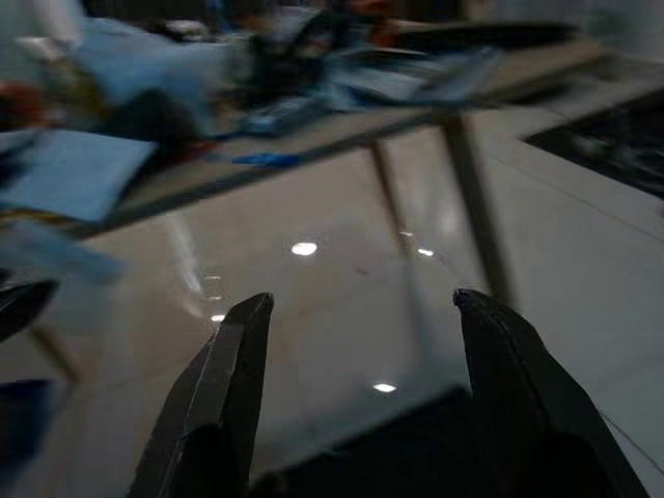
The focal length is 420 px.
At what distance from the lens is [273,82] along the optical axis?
52.7 centimetres

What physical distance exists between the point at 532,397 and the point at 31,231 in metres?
0.426

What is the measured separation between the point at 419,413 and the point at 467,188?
494mm

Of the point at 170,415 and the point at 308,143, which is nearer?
the point at 170,415

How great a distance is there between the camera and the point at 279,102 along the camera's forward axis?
1.680 ft

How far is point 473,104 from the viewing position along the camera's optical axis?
48.5cm

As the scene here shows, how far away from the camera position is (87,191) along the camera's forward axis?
398mm

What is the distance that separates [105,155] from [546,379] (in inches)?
17.93

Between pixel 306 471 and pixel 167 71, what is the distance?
0.754 metres

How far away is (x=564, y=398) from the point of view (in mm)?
68

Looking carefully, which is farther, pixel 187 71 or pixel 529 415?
pixel 187 71

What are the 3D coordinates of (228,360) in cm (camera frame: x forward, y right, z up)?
(7.7, -1.9, -2.2)

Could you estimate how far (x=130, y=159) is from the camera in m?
0.419

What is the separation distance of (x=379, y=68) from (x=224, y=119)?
0.205 m

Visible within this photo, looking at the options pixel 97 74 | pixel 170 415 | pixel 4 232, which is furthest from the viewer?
pixel 97 74

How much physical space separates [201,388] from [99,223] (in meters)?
0.369

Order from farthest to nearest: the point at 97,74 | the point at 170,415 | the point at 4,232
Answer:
1. the point at 97,74
2. the point at 4,232
3. the point at 170,415

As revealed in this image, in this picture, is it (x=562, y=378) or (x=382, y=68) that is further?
(x=382, y=68)

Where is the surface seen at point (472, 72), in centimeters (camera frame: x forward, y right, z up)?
(51.5, 17.3, 21.0)

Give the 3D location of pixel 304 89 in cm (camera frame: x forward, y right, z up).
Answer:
(52.2, -3.4, 19.0)

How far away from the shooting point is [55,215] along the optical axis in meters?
0.383

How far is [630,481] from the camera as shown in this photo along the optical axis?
2.45 inches

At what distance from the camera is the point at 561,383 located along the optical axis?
7.1 cm
